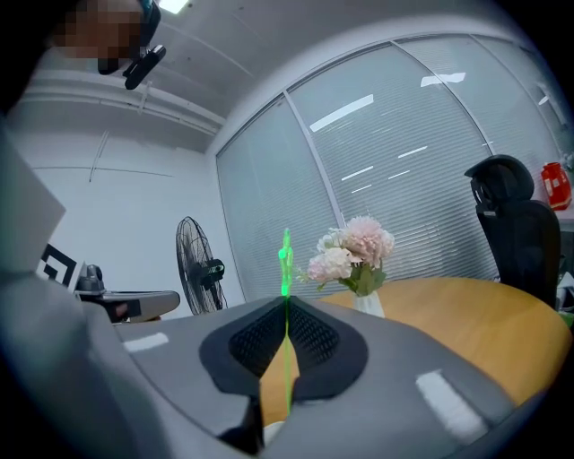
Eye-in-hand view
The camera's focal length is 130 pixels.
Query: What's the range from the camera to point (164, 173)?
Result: 1200 mm
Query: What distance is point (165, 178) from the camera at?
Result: 1199 mm
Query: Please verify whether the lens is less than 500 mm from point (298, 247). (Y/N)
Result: N
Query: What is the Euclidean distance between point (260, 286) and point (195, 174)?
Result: 1611 mm
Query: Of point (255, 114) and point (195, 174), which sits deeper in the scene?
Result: point (195, 174)
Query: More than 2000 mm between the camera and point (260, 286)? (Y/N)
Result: N
